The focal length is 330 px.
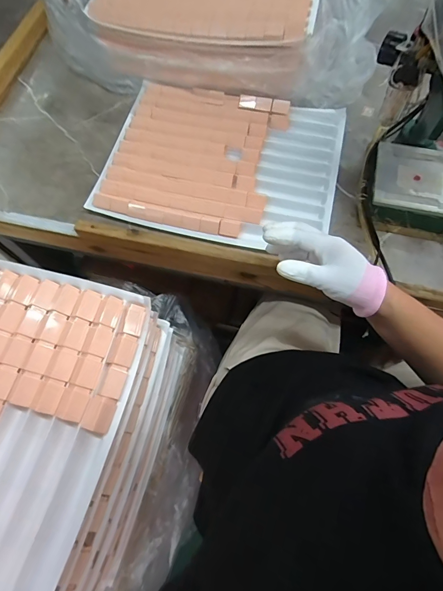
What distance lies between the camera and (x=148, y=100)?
0.62 meters

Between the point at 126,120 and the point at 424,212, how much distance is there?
529 mm

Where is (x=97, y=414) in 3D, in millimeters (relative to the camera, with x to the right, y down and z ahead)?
(-136, 131, 368)

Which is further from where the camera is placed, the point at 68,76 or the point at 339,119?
the point at 68,76

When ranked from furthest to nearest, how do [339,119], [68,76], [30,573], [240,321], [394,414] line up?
1. [240,321]
2. [68,76]
3. [339,119]
4. [30,573]
5. [394,414]

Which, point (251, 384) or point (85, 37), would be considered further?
point (85, 37)

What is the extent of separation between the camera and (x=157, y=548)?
573mm

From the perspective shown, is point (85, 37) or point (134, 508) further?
point (85, 37)

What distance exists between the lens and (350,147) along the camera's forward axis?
0.60 m

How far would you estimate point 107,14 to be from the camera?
0.59 m

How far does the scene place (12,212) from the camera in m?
0.57

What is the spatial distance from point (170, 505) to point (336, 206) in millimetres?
594

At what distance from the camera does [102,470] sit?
39.4 cm

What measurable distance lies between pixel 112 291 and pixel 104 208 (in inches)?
7.52

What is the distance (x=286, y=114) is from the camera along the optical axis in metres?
0.61

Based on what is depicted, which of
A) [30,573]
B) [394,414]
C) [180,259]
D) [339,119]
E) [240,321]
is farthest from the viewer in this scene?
[240,321]

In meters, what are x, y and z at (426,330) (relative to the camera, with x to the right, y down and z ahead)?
(0.227, 0.039, 0.372)

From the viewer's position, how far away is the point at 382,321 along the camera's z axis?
1.275 ft

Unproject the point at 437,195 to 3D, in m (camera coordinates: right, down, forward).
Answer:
(0.324, -0.150, 0.504)

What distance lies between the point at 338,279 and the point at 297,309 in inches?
9.28

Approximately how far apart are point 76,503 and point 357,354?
0.51 metres

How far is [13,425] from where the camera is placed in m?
0.37

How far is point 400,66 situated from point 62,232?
0.55 m
